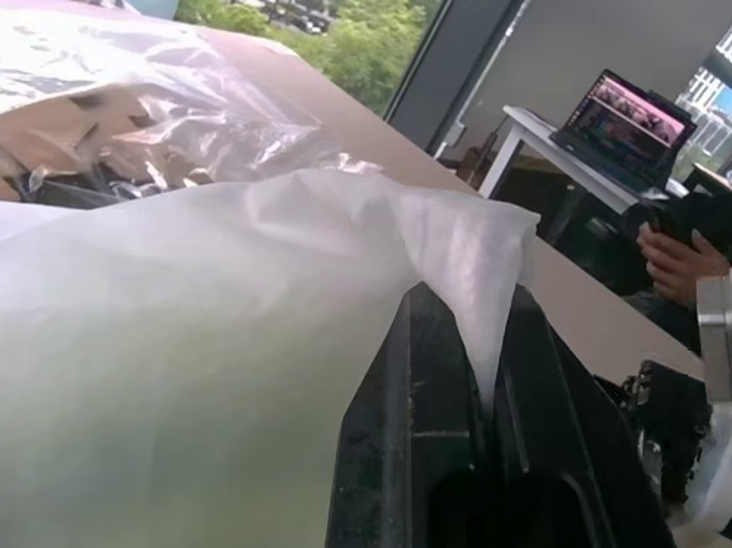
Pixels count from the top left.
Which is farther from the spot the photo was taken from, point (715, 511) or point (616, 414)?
point (715, 511)
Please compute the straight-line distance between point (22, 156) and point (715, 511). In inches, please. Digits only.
12.6
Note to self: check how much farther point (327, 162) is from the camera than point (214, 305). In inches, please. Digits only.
12.7
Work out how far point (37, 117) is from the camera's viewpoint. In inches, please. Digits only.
10.9
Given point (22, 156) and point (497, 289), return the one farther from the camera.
point (22, 156)
